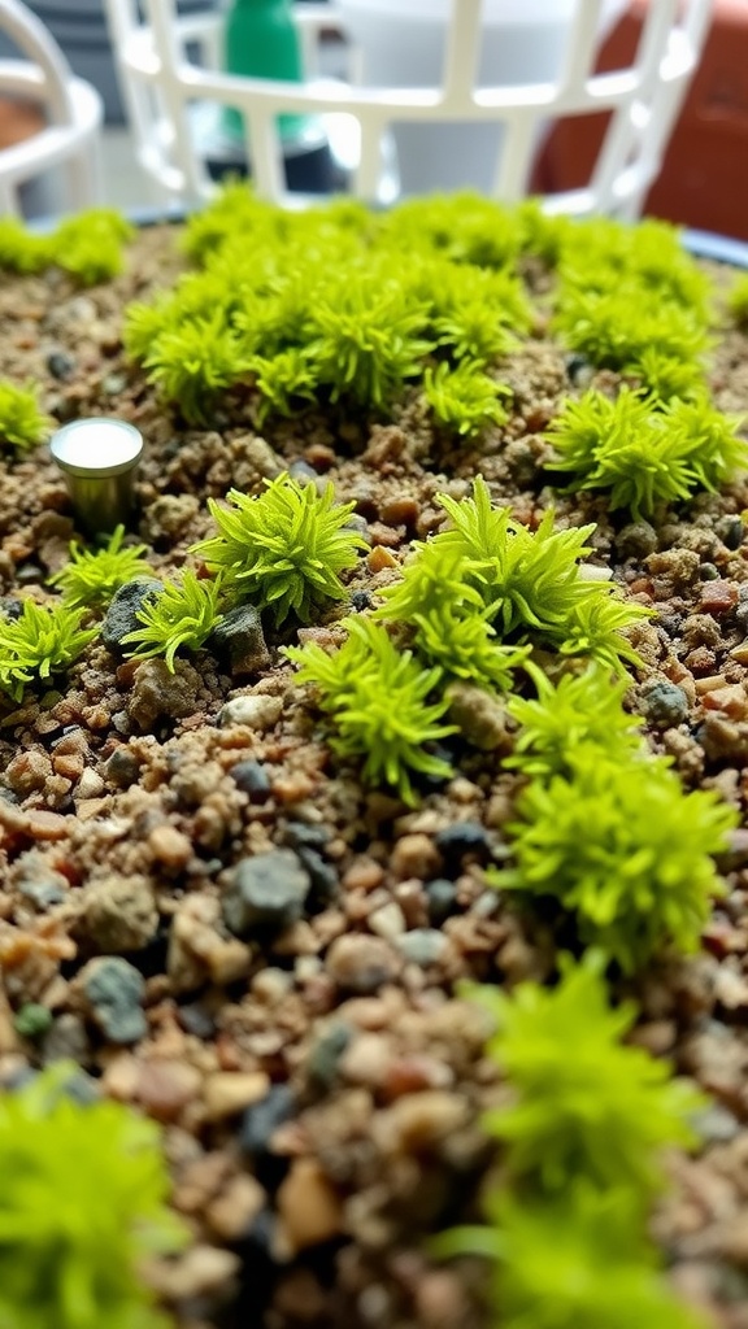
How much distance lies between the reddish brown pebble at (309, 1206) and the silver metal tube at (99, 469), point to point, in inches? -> 3.2 inches
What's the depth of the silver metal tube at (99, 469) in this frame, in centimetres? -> 17.2 centimetres
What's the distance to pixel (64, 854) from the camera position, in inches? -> 5.8 inches
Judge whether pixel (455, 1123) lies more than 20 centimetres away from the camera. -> No
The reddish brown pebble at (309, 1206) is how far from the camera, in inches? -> 4.7 inches
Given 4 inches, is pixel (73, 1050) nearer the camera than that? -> No
